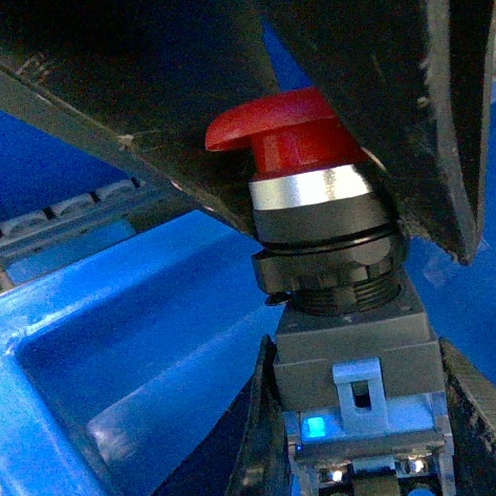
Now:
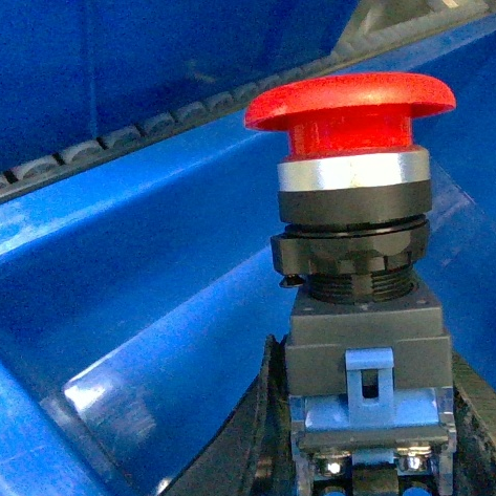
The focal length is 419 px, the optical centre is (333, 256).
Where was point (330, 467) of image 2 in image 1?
moved
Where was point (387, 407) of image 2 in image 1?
moved
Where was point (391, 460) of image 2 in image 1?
moved
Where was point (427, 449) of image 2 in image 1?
moved
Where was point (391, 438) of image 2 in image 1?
moved
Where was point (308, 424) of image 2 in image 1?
moved
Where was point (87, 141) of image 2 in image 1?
[123, 181]
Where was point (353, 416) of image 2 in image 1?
moved
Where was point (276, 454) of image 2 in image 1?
on the gripper
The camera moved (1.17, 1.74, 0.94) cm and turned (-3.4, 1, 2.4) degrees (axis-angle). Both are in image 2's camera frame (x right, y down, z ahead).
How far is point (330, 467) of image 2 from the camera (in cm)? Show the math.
Same point in image 1: it moved, so can't triangulate
Depth by eye ≈ 7.4 cm
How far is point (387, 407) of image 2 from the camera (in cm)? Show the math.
Same point in image 1: it moved, so can't triangulate
Depth by eye ≈ 7.3 cm
